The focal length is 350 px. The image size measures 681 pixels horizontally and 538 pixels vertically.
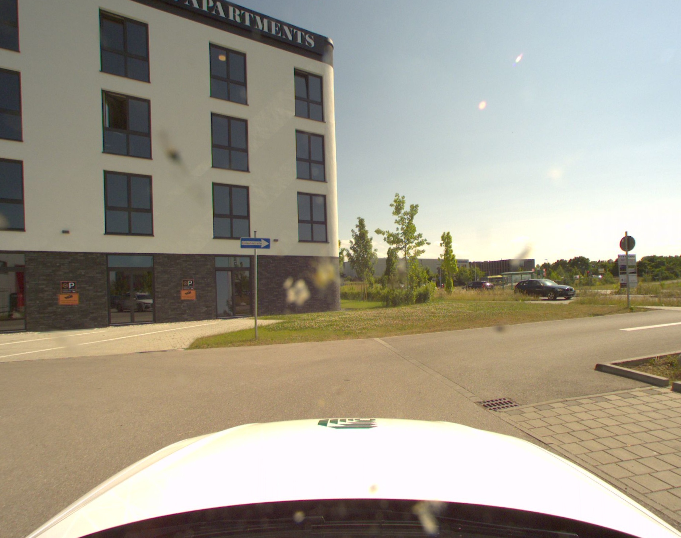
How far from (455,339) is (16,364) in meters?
9.61

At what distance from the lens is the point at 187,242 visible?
50.5 ft

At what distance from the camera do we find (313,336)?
32.9ft

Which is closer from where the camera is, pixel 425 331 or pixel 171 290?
pixel 425 331

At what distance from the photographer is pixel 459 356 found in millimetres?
6923

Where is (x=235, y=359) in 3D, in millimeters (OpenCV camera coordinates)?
(-2124, 1807, 7066)

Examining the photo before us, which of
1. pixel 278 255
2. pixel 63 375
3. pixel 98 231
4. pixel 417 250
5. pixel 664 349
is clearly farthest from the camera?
pixel 417 250

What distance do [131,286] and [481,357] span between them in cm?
1364

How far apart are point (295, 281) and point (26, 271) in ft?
33.8

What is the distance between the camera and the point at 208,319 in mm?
15581

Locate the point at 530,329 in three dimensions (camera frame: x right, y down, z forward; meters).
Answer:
(5.22, 1.65, 9.62)

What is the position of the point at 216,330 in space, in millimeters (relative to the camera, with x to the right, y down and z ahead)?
(-4224, 2055, 11903)

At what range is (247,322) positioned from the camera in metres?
14.2

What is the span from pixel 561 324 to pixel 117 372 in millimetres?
11183

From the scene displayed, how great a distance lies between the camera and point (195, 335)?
424 inches

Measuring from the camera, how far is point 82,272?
13461mm

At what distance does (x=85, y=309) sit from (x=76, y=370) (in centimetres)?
855

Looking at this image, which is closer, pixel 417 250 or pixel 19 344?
pixel 19 344

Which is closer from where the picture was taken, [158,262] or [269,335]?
[269,335]

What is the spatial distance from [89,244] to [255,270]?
6488mm

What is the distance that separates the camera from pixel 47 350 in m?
8.81

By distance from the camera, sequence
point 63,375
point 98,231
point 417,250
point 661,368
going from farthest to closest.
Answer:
point 417,250, point 98,231, point 63,375, point 661,368

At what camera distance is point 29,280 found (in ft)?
41.7
